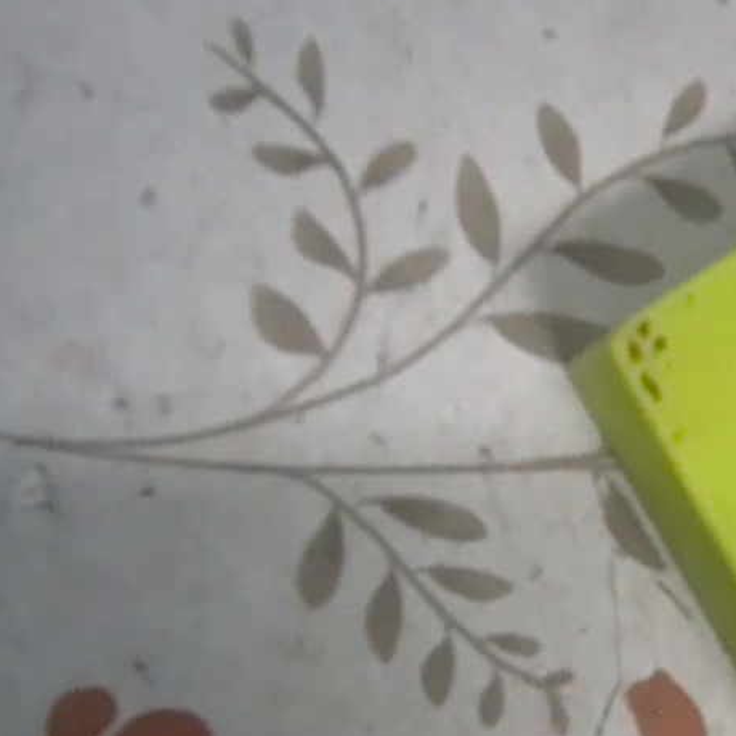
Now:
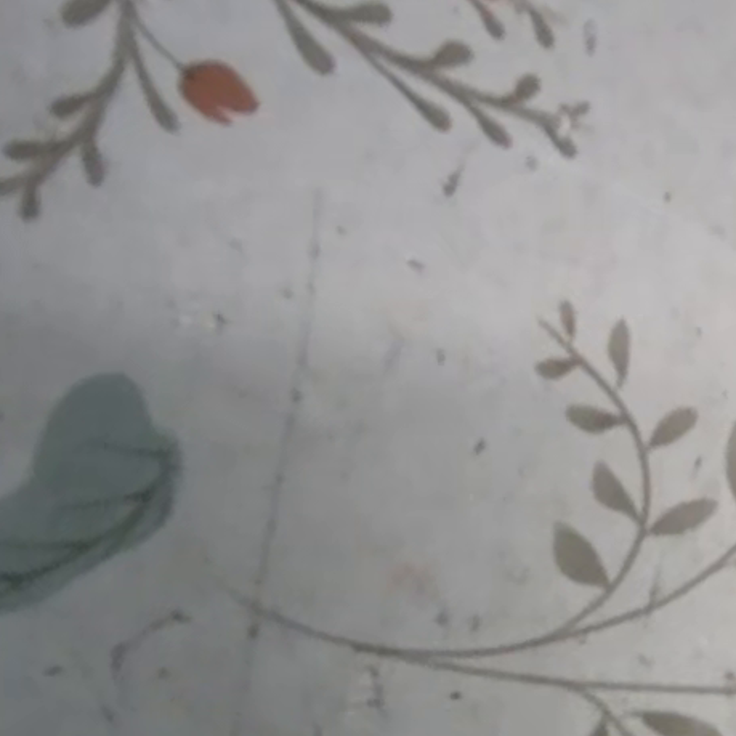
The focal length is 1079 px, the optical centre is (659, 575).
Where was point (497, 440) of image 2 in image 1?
[169, 188]
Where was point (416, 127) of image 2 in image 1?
out of view
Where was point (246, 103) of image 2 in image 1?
out of view
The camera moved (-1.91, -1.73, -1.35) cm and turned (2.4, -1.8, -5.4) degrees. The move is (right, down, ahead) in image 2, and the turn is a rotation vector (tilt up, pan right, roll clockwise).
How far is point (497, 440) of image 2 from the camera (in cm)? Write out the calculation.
In image 1: (169, 188)
Lens distortion: small, but non-square pixels can throw off triangulation
Depth ≈ 10.5 cm
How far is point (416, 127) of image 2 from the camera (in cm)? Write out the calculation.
In image 1: out of view, so can't triangulate
Depth ≈ 10.3 cm
